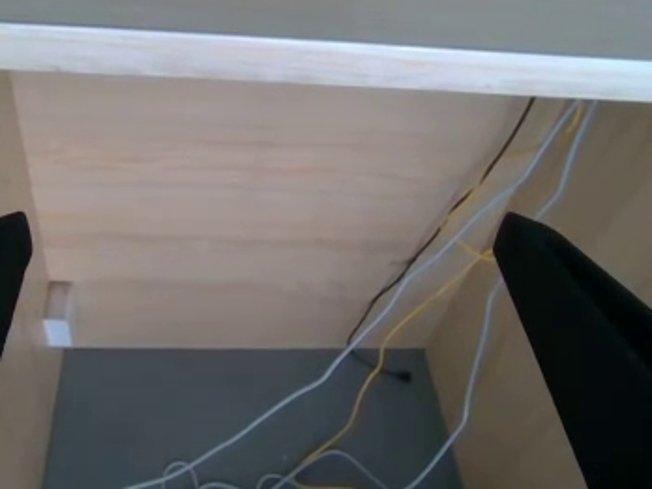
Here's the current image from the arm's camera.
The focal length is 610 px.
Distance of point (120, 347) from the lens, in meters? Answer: 1.157 meters
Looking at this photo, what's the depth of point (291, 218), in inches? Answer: 38.8 inches
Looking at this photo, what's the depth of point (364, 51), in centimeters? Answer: 23.7 centimeters
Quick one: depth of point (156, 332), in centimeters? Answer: 114.0 centimeters
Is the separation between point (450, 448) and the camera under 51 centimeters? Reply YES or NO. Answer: NO
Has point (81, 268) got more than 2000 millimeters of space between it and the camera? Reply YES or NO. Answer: NO
